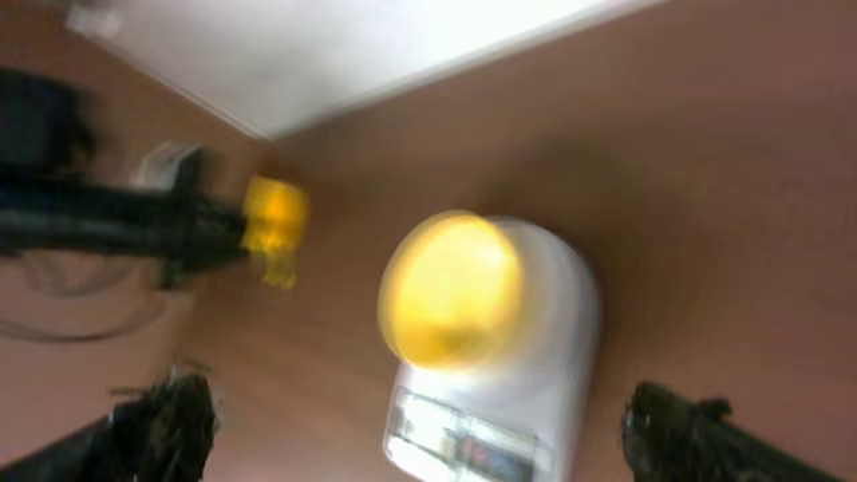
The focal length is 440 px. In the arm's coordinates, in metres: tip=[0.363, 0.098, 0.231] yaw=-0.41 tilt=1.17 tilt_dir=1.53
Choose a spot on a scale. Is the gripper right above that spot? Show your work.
Scale: pixel (486, 410)
Spot straight below the gripper: below the picture
Offset right in the picture ≈ -0.124 m
Offset up in the picture ≈ 0.056 m
Picture right, in the arm's axes = (cos(yaw), sin(yaw)) = (cos(-0.41), sin(-0.41)) = (0.917, -0.399)
Picture up, in the arm's axes = (-sin(yaw), cos(yaw)) = (0.399, 0.917)
Move = offset right × picture right + offset up × picture up = -0.124 × (0.917, -0.399) + 0.056 × (0.399, 0.917) = (-0.091, 0.101) m
Target = tip + move = (0.363, 0.098) + (-0.091, 0.101) = (0.272, 0.199) m
Distance to move = √((-0.091)² + 0.101²) = 0.136 m
Lined up (within 0.02 m)? 0.136 ≥ 0.02, so no
